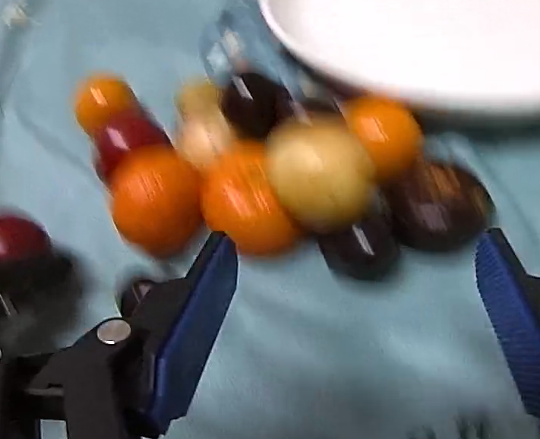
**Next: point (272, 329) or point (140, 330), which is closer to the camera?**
Point (140, 330).

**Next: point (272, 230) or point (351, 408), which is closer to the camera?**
Point (351, 408).

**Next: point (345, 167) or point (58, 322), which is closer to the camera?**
Point (345, 167).

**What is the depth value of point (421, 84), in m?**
I'd estimate 0.238 m.

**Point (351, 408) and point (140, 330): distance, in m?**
Approximately 0.099 m.

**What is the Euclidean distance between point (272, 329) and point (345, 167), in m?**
They're about 0.071 m apart.

